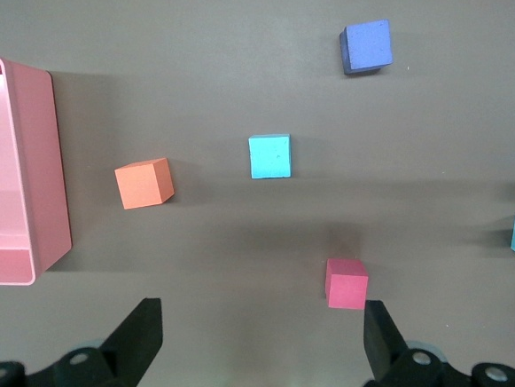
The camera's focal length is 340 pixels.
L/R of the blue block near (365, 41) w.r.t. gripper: right
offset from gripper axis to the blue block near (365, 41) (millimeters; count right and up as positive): [118, 221]
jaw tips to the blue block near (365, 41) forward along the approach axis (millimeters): 325
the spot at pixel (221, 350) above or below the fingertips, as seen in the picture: below
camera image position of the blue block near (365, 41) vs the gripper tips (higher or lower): higher
